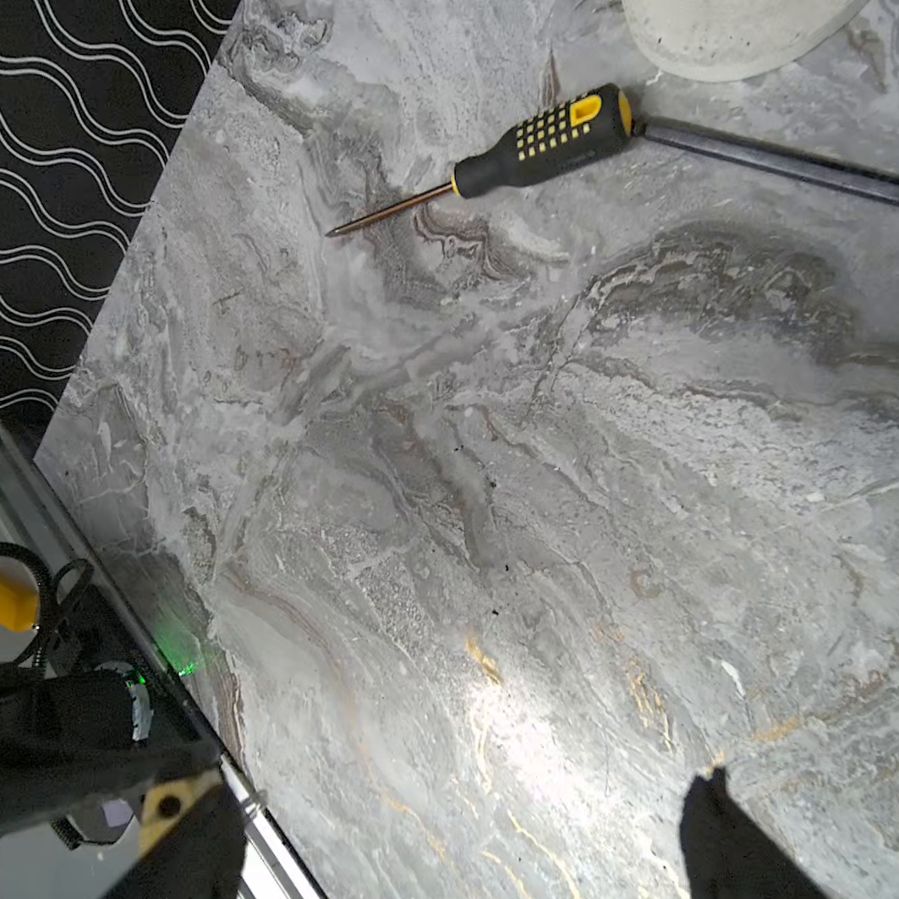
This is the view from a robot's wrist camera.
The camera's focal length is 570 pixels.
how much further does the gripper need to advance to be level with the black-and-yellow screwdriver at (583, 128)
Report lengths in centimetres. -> 24.8 cm
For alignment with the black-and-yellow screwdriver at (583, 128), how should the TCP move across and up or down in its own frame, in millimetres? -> right 61 mm / up 111 mm
